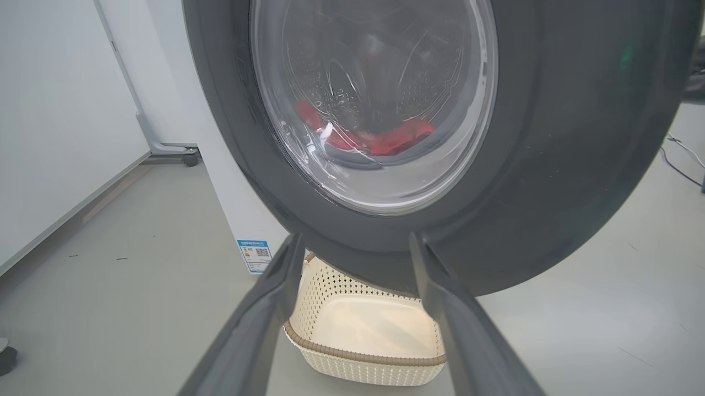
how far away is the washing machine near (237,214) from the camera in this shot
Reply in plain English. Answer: From the viewpoint of this photo, the washing machine near (237,214) is 50 cm away.
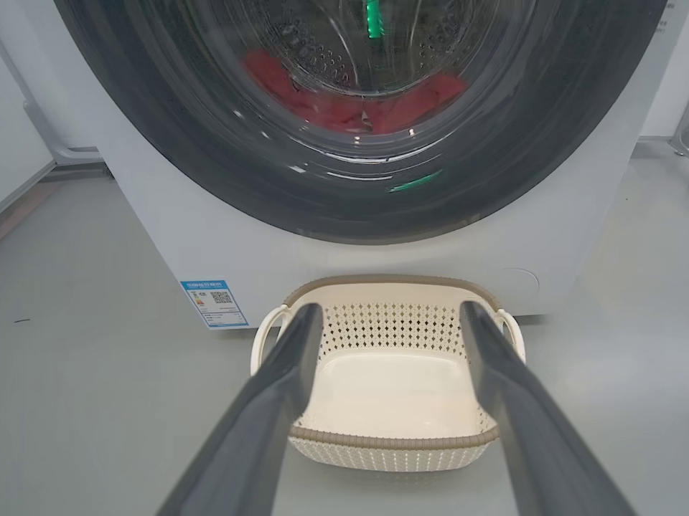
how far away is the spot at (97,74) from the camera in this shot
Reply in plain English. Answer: From the viewpoint of this photo, the spot at (97,74) is 29 cm away.
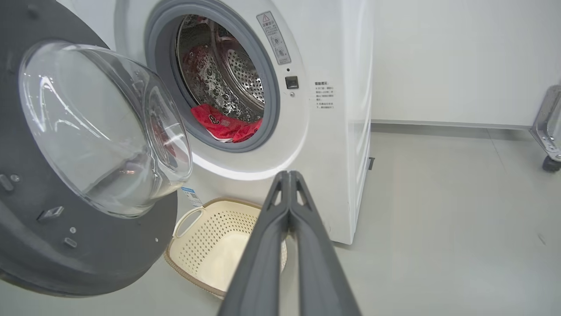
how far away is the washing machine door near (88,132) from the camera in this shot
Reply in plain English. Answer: From the viewpoint of this photo, the washing machine door near (88,132) is 24 cm away.
